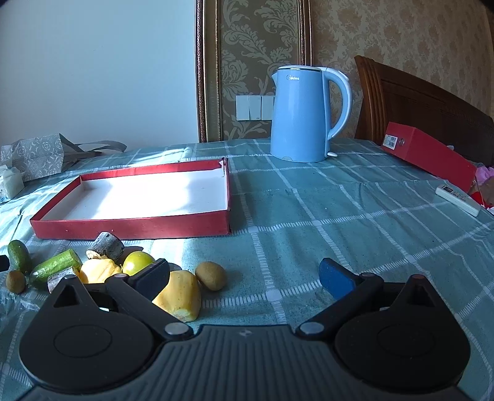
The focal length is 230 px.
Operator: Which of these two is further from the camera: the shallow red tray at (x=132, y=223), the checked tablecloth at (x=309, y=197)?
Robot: The checked tablecloth
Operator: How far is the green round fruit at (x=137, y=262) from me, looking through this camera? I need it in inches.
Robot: Roughly 7.7 in
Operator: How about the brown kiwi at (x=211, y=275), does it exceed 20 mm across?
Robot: Yes
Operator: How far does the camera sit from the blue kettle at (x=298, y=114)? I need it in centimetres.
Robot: Roughly 49.7 cm
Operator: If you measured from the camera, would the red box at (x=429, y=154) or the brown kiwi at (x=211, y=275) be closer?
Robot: The brown kiwi
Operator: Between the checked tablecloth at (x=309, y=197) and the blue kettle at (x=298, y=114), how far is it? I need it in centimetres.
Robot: Roughly 23.3 cm
